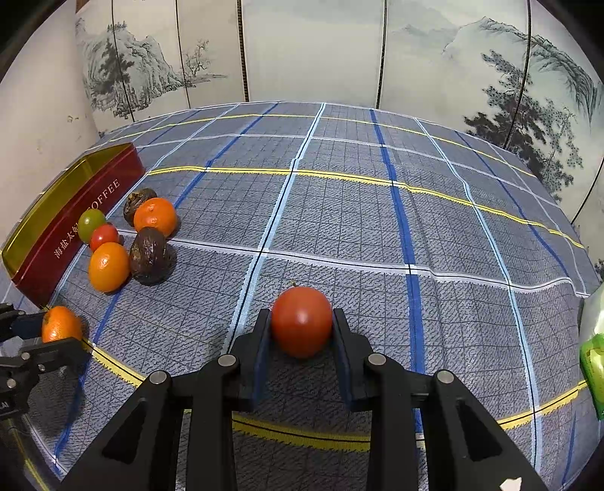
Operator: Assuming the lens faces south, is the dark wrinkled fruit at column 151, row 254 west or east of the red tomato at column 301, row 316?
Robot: east
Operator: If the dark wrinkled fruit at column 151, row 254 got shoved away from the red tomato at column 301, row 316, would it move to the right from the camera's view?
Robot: no
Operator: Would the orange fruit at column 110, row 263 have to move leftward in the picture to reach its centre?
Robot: no
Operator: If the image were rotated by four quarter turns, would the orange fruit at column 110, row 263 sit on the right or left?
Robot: left
